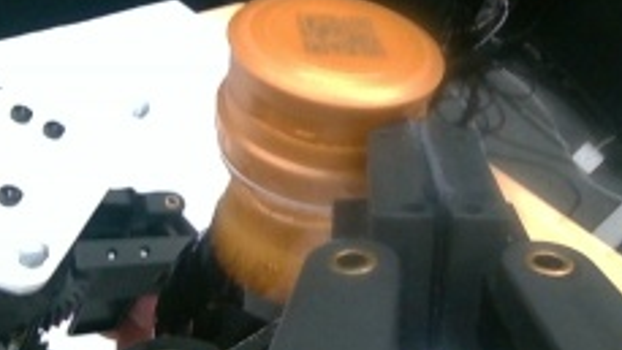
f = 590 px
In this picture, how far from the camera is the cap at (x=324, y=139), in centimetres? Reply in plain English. The estimated depth of the cap at (x=324, y=139) from the camera is 9.6 cm.
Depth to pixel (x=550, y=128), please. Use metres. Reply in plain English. Looking through the camera, pixel (x=550, y=128) is about 1.753 m away.
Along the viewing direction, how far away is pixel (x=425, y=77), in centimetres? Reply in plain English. In camera coordinates, pixel (x=425, y=77) has a depth of 9.1 cm.
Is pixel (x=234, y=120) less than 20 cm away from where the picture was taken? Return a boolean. true
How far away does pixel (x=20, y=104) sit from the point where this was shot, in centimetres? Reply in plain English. From the viewpoint of this photo, pixel (x=20, y=104) is 13.0 cm away.
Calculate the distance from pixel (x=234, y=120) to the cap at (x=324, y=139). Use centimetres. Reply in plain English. The segment joining pixel (x=234, y=120) and the cap at (x=324, y=139) has a length of 2.4 cm.
